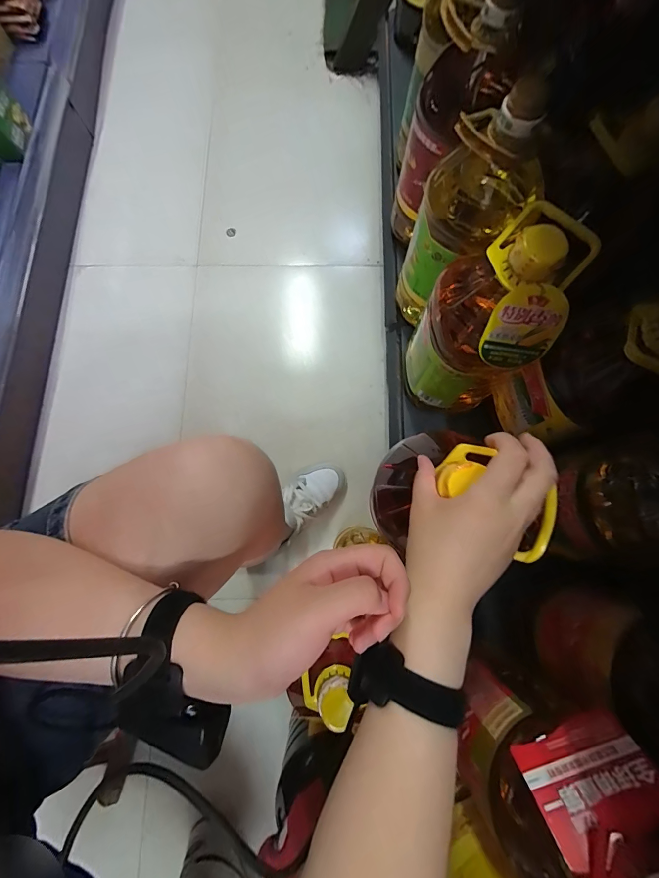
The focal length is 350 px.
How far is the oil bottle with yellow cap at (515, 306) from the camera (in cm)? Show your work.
Endpoints: (560, 209), (432, 407)
True span ≈ 33.2 cm
Span in pixels = √((560 - 432)² + (407 - 209)²) = 236 px
Distance = focal length × true span / span in pixels = 350 × 33.2 / 236 = 49.2 cm
